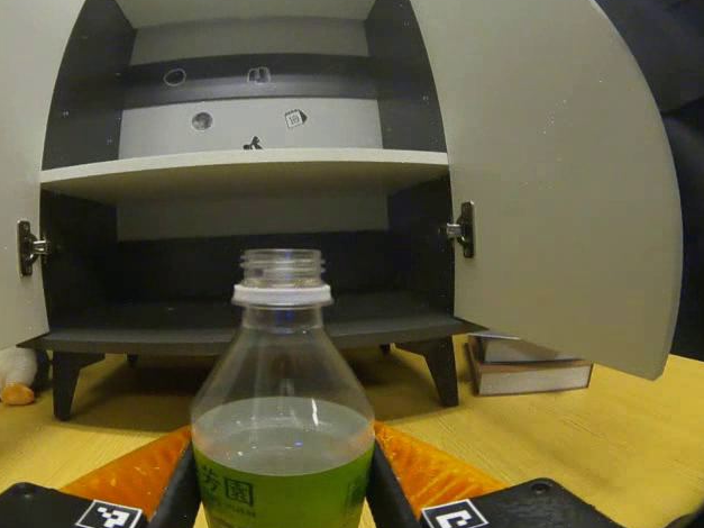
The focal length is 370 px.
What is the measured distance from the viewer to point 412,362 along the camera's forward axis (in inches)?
22.46

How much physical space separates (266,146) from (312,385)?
54.9 cm

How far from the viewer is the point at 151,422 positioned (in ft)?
1.088

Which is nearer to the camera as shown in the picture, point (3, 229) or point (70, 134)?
point (3, 229)

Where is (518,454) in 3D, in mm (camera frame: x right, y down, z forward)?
(177, 212, 289)

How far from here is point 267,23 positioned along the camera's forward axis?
54.1 centimetres

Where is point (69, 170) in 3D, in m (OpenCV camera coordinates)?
(-0.271, -0.108, 0.265)

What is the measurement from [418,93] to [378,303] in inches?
12.70

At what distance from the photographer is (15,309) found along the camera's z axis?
215 millimetres

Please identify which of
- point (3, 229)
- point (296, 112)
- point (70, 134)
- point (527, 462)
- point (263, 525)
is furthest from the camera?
point (296, 112)

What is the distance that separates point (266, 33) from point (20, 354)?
730 mm

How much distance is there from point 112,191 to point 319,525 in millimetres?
434

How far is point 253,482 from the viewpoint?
3.37 inches

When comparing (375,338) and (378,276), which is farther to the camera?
(378,276)

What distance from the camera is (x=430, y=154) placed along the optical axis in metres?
0.360

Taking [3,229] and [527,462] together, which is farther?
[527,462]

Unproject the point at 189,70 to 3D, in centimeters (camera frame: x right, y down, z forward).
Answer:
(-27.4, -40.0, 51.6)

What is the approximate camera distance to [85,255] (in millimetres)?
374

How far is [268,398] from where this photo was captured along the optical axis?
0.100m

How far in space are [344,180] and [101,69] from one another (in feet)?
1.406

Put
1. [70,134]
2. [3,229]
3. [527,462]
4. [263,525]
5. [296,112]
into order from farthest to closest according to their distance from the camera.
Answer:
[296,112] → [70,134] → [527,462] → [3,229] → [263,525]

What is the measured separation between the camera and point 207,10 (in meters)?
0.478

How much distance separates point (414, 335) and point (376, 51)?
0.548 meters
